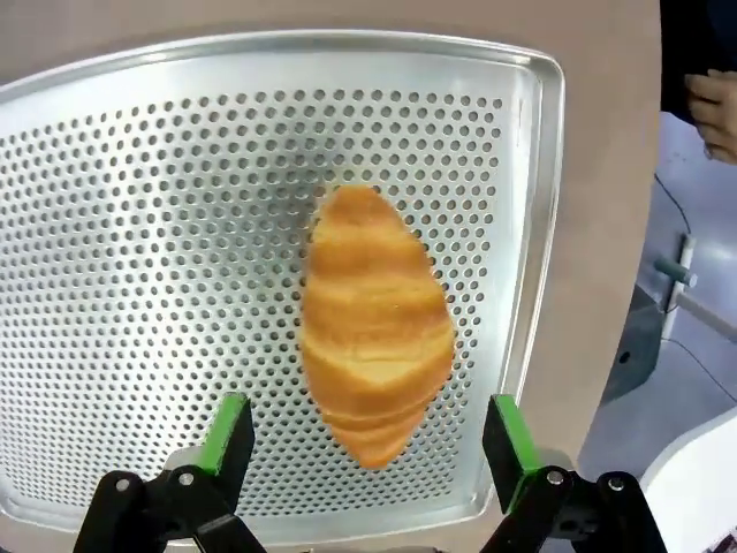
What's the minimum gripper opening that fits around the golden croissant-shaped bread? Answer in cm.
6.2 cm.
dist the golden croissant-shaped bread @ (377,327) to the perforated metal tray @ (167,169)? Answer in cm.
11.3 cm.
